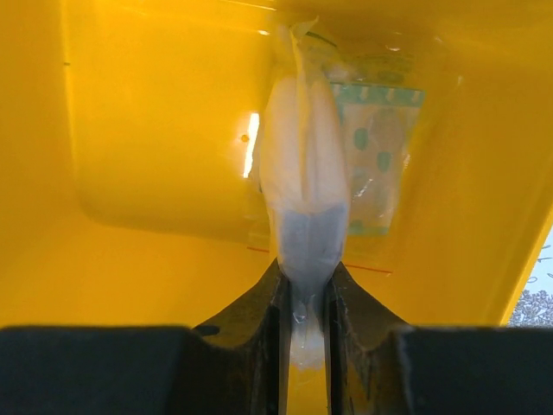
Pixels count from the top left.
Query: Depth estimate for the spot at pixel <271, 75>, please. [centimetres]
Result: 21.0 cm
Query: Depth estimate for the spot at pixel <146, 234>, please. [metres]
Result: 0.244 m
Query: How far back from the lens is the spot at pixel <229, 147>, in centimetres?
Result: 22.7 cm
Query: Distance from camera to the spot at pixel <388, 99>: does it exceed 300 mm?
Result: no
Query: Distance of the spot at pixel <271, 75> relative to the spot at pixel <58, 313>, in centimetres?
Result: 15.8 cm
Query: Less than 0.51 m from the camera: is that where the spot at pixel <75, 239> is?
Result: yes
